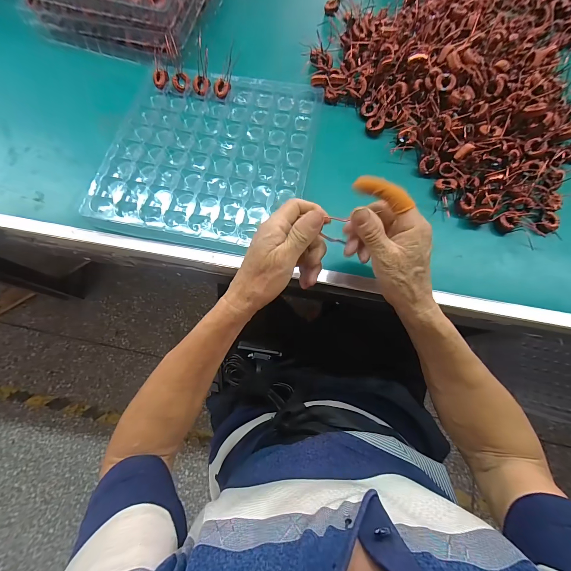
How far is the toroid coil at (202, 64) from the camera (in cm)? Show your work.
Edge pixels: (201, 36), (195, 93)
Physical size ≈ 9.2 cm
Size in pixels = √((201 − 195)² + (93 − 36)²) = 57 px
Focal length ≈ 270 px
Depth = focal length × physical size ÷ size in pixels = 270 × 9.2 ÷ 57 = 43.6 cm
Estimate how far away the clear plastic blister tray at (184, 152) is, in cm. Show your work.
Edge pixels: (101, 163), (309, 161)
Physical size ≈ 30.6 cm
Size in pixels = √((309 − 101)² + (163 − 161)²) = 208 px
Depth = focal length × physical size ÷ size in pixels = 270 × 30.6 ÷ 208 = 39.7 cm
